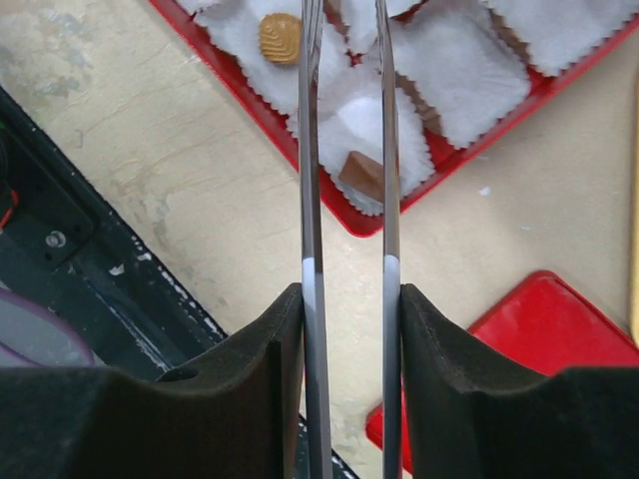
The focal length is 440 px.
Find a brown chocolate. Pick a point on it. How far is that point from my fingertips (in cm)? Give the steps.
Where the fingertips would meet: pixel (352, 291), depth: about 15.0 cm
Brown chocolate: pixel (362, 174), depth: about 27.5 cm
Ahead = object depth - fingertip depth = 27.5 - 15.0 = 12.5 cm
Right of the fingertips: about 0.5 cm
Down from the fingertips: about -6.1 cm
Total distance = sqrt(ahead^2 + right^2 + down^2) = sqrt(12.5^2 + 0.5^2 + (-6.1)^2) = 13.9 cm
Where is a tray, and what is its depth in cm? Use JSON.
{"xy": [362, 225], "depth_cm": 27.6}
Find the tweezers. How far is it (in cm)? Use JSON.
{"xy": [391, 376], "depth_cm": 12.5}
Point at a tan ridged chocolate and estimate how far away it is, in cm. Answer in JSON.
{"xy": [280, 29], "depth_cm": 25.3}
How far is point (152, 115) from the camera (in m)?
0.30
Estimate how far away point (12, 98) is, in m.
0.32
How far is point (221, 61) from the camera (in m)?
0.25
